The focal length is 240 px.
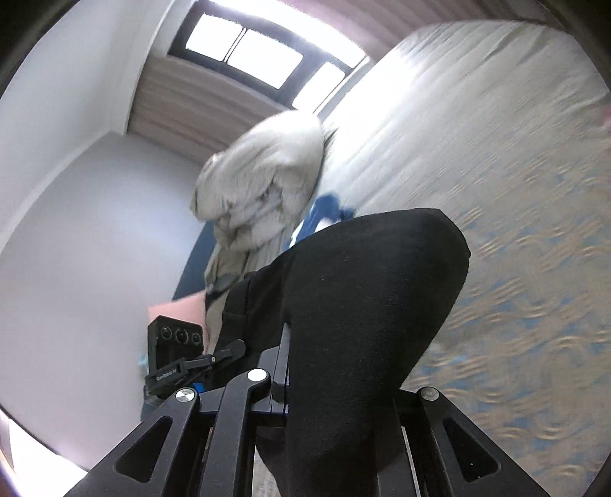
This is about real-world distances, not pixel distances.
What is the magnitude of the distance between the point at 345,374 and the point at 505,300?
0.22 m

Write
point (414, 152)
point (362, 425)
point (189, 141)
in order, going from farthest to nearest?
point (189, 141)
point (414, 152)
point (362, 425)

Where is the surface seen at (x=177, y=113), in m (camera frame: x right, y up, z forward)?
(-1.357, 1.595, 1.760)

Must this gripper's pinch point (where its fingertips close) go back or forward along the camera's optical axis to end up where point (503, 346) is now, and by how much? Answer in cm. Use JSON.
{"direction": "forward", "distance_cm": 3.3}

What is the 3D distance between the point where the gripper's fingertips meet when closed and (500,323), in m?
0.20

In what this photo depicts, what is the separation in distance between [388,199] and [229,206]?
72.9cm

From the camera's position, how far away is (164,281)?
1454 millimetres

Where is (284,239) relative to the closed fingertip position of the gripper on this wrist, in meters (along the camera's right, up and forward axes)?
(-0.093, 0.144, 0.754)

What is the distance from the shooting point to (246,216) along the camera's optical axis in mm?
1013

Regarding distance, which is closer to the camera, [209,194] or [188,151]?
[209,194]

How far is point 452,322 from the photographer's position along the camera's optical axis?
0.23m

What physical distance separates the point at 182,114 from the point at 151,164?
0.60 metres

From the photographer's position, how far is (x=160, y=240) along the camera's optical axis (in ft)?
5.18

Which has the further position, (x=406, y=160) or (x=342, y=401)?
(x=406, y=160)

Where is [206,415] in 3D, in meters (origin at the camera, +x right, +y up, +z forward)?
(-0.036, -0.051, 0.065)

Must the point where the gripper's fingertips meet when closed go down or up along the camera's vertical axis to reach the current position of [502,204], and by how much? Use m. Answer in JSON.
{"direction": "up", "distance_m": 0.115}

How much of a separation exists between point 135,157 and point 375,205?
251.1cm

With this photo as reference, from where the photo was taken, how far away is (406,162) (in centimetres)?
42.7

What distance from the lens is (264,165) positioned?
30.66 inches

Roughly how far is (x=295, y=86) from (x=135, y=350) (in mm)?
2597

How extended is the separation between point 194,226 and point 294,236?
1.53 meters

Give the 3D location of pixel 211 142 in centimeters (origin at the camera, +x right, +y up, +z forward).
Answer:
(-103.2, 133.4, 209.5)

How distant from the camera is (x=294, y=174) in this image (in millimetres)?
766

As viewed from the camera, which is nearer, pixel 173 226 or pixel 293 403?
pixel 293 403

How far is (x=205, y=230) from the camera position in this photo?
169.2 centimetres

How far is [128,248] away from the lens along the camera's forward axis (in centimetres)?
138.5

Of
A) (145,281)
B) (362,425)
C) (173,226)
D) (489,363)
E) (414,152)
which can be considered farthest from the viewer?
(173,226)
